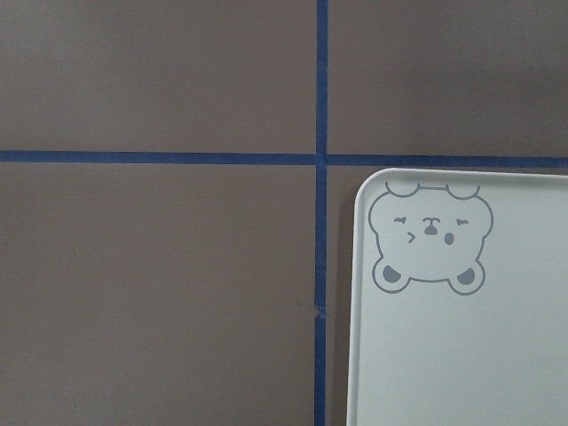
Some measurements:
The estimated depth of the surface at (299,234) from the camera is 0.367m.
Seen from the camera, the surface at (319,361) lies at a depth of 0.367m.
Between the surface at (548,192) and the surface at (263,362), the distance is 0.300m.
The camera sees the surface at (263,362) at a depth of 0.365m.
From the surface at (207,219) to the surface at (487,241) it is 0.252m.
